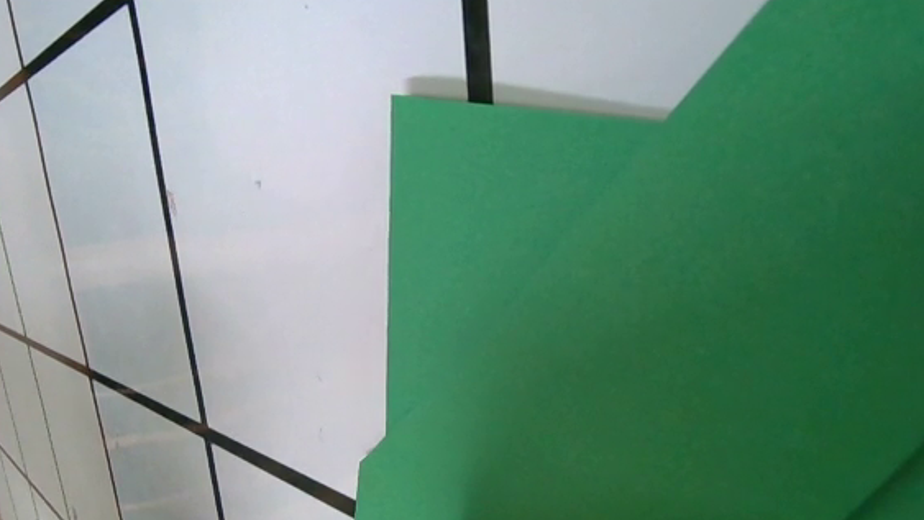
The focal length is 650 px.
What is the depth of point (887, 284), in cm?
4.9
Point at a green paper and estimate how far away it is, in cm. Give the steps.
Pixel: (741, 342)
Opposite edges: (589, 211), (884, 478)
Apparent size = sqrt((884 - 589)^2 + (478 - 211)^2) = 398 px
Real size ≈ 3.5 cm
Depth = focal length * real size / apparent size = 650 * 3.5 / 398 = 5.7 cm
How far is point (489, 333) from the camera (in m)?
0.080
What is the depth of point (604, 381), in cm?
6.9
